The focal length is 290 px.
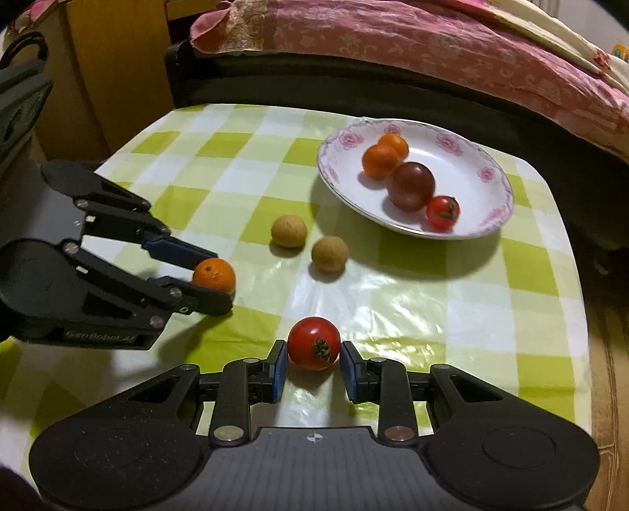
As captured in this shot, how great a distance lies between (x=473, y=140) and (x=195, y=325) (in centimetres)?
40.3

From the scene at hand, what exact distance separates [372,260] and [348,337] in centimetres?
6.4

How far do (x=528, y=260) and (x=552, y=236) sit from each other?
2.31 inches

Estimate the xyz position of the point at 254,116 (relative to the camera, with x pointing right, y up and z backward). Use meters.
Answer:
(-0.082, 0.213, -0.339)

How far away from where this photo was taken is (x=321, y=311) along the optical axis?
0.191 meters

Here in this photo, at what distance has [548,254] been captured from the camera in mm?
207

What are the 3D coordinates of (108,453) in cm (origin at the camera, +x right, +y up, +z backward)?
(-4.0, -3.4, -3.8)

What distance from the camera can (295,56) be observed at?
315mm

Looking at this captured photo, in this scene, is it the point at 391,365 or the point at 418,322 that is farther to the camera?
the point at 418,322

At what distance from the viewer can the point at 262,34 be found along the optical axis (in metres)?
0.293

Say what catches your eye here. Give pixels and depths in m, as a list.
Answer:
- wooden cabinet (105, 71): 0.437 m
- red tomato (313, 343): 0.136 m

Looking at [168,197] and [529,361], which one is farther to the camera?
[168,197]

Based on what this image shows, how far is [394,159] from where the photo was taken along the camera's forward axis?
9.30 inches

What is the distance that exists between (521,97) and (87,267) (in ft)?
1.538

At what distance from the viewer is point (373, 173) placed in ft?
0.809

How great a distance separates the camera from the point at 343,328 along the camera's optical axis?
18.3 cm

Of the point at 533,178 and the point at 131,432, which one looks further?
the point at 533,178

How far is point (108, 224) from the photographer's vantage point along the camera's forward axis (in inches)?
5.50
